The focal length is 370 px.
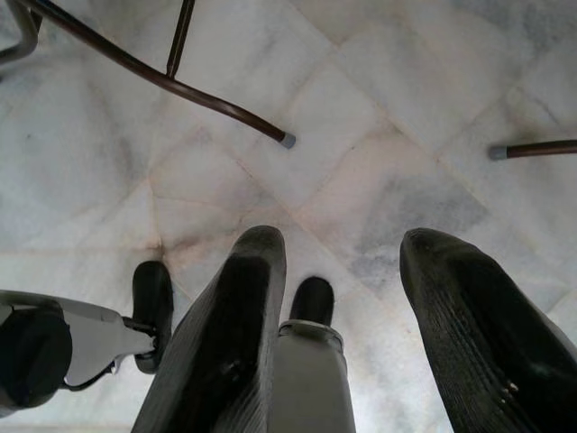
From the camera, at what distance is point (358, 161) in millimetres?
683

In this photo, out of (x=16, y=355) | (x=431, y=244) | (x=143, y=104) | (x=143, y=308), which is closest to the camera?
(x=431, y=244)

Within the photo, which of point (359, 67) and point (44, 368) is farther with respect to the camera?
point (359, 67)

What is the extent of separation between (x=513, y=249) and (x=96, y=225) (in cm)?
78.2

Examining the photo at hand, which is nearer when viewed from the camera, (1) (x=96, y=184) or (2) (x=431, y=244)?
(2) (x=431, y=244)

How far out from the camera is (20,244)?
724 millimetres

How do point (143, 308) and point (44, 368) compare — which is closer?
point (44, 368)

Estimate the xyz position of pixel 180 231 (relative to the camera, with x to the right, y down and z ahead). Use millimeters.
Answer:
(-209, 35, 697)

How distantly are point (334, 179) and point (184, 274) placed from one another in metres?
0.34

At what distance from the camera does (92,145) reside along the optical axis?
0.73 metres

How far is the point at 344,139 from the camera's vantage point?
0.69 meters

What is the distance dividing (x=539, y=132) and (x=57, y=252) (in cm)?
95.0

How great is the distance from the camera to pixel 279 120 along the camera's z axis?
70.4 cm

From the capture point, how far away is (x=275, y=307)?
0.271ft

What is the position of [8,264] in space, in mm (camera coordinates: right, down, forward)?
(-563, 103, 722)

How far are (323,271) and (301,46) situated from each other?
0.44 metres

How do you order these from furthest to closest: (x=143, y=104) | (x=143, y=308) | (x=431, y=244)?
(x=143, y=104) → (x=143, y=308) → (x=431, y=244)

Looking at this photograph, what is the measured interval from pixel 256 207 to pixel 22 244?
1.572 ft

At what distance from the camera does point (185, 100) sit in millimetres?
722

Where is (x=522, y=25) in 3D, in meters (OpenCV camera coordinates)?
(0.445, -0.359, 0.693)

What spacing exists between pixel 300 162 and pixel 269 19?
30.3 centimetres

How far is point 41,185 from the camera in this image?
0.73 metres

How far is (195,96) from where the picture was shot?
58.1 cm
